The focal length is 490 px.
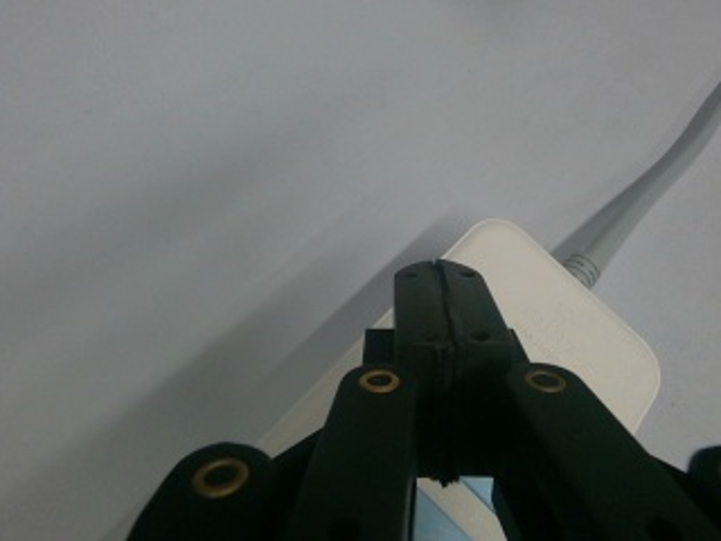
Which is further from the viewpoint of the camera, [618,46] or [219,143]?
[618,46]

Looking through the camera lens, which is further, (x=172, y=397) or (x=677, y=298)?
(x=677, y=298)

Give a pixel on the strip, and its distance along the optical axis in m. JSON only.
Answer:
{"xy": [589, 339], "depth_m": 0.134}

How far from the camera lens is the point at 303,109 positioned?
18.1cm

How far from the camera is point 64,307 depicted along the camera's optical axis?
0.473ft

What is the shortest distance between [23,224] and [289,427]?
11.1 cm

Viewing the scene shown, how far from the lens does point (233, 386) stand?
5.64 inches

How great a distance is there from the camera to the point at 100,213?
6.13 inches

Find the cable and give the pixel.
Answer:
(679, 145)

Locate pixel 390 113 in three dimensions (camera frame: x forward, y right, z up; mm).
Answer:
(187, 12, 60)

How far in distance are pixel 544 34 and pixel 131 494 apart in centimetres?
23.5

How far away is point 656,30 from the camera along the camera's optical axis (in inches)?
9.11

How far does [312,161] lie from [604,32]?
161mm

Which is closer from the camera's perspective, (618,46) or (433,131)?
(433,131)

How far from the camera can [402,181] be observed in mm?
177

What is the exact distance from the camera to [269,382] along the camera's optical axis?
14.5cm

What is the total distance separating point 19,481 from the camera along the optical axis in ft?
0.419

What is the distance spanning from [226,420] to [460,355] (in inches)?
3.44

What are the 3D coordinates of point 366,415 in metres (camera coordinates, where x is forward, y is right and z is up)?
(0.064, 0.001, -0.019)
